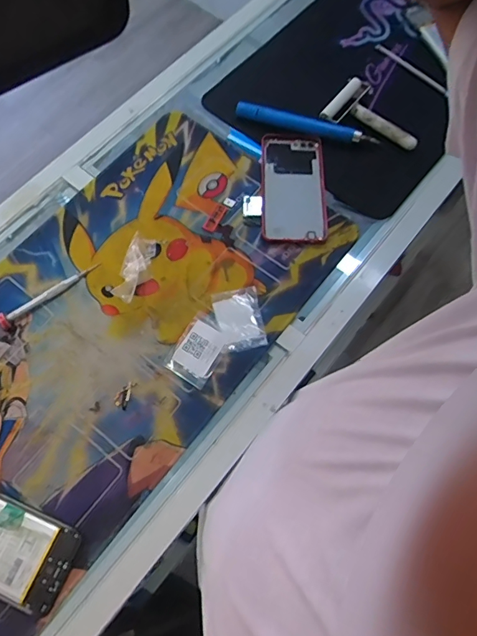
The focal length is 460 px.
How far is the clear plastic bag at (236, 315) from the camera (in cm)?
49.4
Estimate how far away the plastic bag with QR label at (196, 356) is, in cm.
48.2
